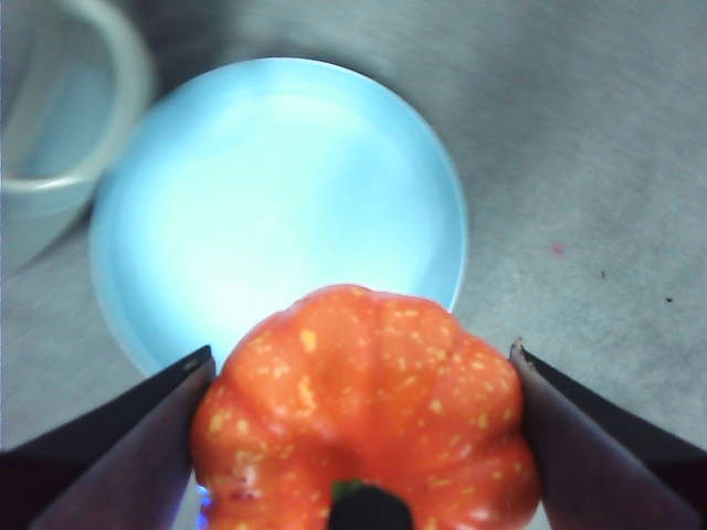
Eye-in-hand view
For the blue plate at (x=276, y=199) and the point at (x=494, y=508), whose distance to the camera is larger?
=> blue plate at (x=276, y=199)
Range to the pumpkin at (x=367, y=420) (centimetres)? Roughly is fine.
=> 10
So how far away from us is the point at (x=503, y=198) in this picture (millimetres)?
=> 315
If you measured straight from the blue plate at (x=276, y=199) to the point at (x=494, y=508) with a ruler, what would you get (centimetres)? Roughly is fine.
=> 22
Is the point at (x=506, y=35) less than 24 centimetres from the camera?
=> No
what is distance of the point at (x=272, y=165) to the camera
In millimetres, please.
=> 289
